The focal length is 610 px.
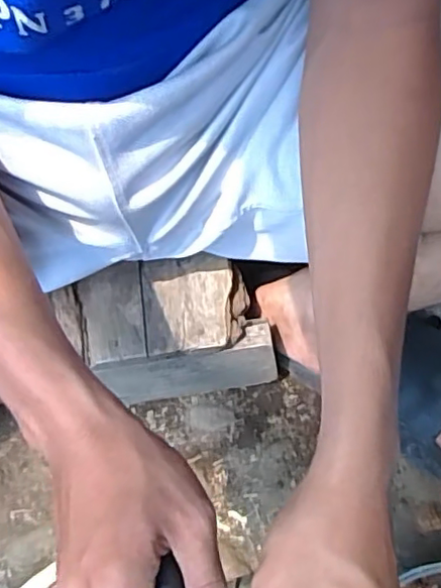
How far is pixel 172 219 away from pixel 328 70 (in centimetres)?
15.6

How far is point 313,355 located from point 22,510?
1.066 feet

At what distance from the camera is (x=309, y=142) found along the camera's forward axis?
1.078ft

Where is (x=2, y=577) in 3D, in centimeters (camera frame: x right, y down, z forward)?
(-20.4, 27.2, 59.6)

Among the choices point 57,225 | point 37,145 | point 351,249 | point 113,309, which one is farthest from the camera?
point 113,309

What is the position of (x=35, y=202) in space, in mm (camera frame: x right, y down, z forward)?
(-111, -55, 401)

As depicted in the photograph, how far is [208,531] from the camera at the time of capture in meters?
0.307

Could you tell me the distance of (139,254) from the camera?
0.458m

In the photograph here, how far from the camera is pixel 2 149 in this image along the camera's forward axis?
37.0 centimetres

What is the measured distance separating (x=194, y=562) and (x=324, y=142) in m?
0.222

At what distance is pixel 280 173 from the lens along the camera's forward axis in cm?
39.9

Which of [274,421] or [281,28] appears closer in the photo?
[281,28]

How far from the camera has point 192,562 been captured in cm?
30.2

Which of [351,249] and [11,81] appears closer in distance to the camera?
[351,249]

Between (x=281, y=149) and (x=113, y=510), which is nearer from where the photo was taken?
(x=113, y=510)

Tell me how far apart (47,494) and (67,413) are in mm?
345

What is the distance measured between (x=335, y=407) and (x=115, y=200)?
186mm

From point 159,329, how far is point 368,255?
247 millimetres

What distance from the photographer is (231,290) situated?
51.7 cm

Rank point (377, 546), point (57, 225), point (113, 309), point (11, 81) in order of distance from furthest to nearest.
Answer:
point (113, 309), point (57, 225), point (11, 81), point (377, 546)

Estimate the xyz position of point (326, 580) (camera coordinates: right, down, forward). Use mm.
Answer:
(48, 131, 265)

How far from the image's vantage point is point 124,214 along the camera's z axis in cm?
39.7

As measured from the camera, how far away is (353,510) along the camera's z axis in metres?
0.273
